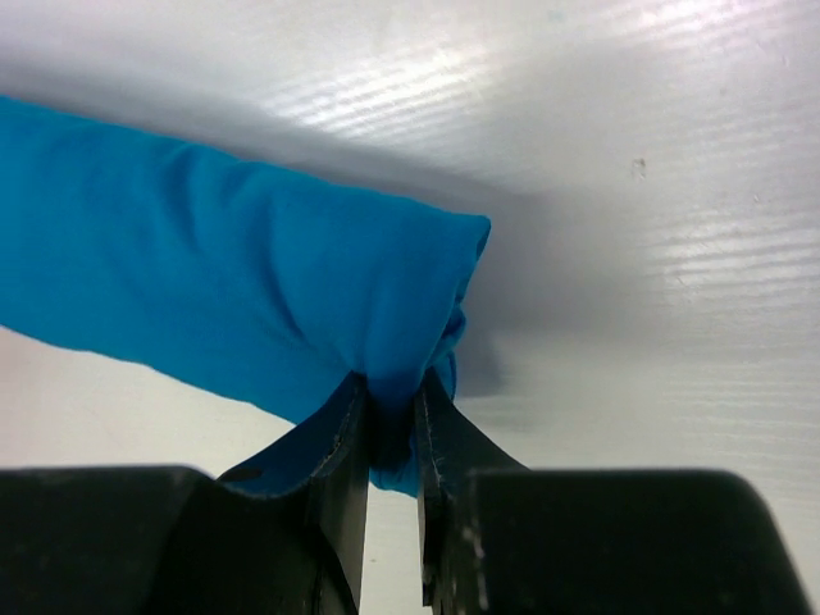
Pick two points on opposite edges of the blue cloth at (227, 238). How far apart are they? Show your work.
True size ~ 7.1 cm
Opposite edges: (191, 383), (248, 161)
Size in pixels = sqrt((248 - 191)**2 + (383 - 161)**2) = 229 px
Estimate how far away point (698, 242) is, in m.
0.136
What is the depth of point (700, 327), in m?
0.145
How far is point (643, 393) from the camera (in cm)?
15.9
